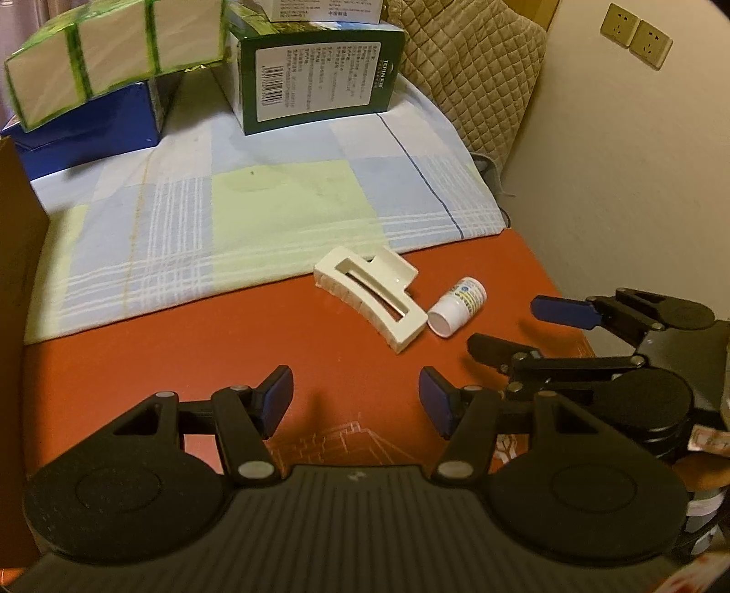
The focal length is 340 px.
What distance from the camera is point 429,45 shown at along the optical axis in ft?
1.618

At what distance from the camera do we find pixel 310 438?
0.201 m

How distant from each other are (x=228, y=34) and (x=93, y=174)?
0.225m

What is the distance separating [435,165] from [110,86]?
38.4 centimetres

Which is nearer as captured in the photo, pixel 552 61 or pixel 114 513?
pixel 114 513

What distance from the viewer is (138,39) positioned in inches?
8.56

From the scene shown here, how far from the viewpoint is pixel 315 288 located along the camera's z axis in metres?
0.263

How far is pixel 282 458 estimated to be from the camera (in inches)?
7.51

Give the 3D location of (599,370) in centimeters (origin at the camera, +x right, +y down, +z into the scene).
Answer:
(11.1, 3.7, 12.4)

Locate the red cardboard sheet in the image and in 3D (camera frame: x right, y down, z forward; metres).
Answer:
(183, 347), at (-0.125, 0.041, 0.219)

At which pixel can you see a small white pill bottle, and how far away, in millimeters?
(457,306), 241 millimeters

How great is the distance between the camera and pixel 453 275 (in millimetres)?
291

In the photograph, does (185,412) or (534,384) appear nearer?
(185,412)

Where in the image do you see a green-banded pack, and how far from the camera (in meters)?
[114,59], 0.218 meters

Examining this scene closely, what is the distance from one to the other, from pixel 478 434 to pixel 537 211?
894mm

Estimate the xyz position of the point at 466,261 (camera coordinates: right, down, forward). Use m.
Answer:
(0.100, -0.027, 0.303)

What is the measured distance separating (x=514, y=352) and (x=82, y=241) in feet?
1.206

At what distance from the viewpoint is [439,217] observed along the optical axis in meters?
0.321

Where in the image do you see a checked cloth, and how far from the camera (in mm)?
(228,219), 283 mm

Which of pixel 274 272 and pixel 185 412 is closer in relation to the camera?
pixel 185 412

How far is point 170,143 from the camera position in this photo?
0.335 meters
